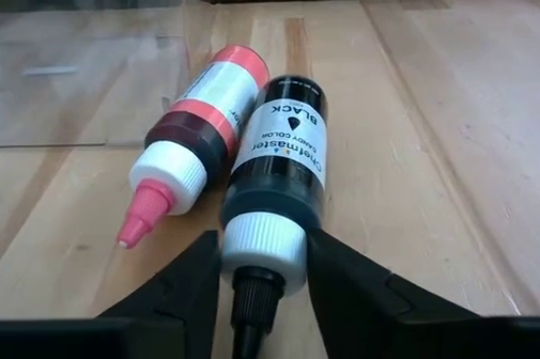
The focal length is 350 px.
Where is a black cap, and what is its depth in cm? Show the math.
Location: (258, 282)
Edges: (231, 316), (274, 318)
Size in pixels = √((274 − 231)² + (318 − 316)²) = 43 px
Actual size ≈ 1.1 cm
Depth = focal length × actual size ÷ size in pixels = 350 × 1.1 ÷ 43 = 9.0 cm
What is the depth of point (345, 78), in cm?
21.7
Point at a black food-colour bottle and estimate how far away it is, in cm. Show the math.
Location: (277, 181)
Edges: (223, 208), (304, 230)
Size in pixels = √((304 − 223)² + (230 − 208)²) = 84 px
Actual size ≈ 2.7 cm
Depth = focal length × actual size ÷ size in pixels = 350 × 2.7 ÷ 84 = 11.3 cm
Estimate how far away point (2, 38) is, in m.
0.300
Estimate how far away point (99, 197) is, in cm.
15.6
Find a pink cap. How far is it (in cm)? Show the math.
Location: (154, 201)
Edges: (119, 242), (164, 185)
Size in pixels = √((164 − 119)² + (242 − 185)²) = 73 px
Actual size ≈ 2.5 cm
Depth = focal length × actual size ÷ size in pixels = 350 × 2.5 ÷ 73 = 12.0 cm
